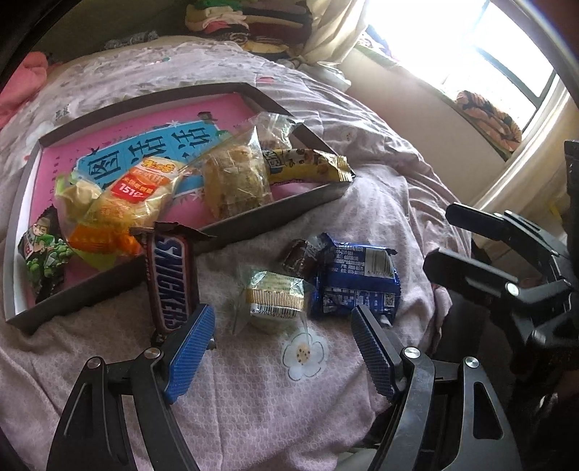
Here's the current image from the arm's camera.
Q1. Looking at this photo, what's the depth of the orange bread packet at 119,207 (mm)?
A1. 94 millimeters

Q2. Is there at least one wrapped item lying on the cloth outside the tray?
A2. Yes, there is

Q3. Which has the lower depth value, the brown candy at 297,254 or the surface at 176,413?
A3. The surface at 176,413

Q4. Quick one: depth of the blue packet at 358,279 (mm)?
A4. 155 millimeters

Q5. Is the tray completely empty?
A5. No, the tray has several wrapped items in it.

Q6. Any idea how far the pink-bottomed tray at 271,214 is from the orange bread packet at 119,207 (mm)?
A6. 97 millimeters

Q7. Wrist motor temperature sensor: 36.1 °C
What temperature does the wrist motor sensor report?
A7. The wrist motor sensor reports 36.1 °C.

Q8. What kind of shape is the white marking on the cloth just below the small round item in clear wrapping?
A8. A flower

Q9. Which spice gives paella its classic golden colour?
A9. Saffron

